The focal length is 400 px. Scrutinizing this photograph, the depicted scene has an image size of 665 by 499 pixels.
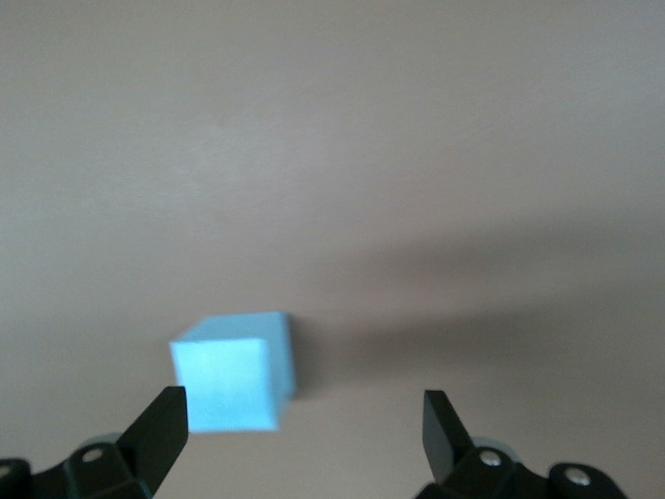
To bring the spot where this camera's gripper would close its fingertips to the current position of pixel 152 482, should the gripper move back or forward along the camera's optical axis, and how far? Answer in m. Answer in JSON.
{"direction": "back", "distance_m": 0.043}

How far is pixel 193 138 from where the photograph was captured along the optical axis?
11.61 inches

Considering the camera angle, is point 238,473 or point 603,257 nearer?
point 603,257

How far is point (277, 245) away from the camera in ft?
0.982

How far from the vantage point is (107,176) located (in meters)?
0.304

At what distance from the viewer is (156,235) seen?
306 mm

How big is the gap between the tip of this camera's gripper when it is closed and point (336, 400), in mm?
158

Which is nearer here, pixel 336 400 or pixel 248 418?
pixel 248 418

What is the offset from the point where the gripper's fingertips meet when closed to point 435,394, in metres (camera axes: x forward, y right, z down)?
(-0.024, 0.046, -0.010)

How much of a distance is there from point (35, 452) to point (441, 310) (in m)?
0.359

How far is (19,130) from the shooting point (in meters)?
0.306

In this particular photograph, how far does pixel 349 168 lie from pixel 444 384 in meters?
0.175

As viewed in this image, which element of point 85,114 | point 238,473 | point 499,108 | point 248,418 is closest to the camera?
point 248,418

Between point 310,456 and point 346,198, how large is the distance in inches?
8.11

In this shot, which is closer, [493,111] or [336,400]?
[493,111]

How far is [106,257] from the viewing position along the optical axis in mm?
312

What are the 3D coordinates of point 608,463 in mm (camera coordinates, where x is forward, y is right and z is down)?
(298, 204, 158)

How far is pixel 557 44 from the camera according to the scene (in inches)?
10.45

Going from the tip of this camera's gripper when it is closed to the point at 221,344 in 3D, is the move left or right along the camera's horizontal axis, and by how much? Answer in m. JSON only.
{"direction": "left", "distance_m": 0.058}

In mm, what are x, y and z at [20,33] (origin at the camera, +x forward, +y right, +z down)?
(297, -233, -161)

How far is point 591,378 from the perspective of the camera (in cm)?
29.1

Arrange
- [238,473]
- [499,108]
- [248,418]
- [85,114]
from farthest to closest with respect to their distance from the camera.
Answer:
[238,473], [85,114], [499,108], [248,418]

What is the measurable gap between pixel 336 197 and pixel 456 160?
0.088 m

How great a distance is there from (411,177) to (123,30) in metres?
0.235

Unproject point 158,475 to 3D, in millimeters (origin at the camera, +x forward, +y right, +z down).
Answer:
(126, -56, 71)

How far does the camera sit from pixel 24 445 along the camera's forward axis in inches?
13.35
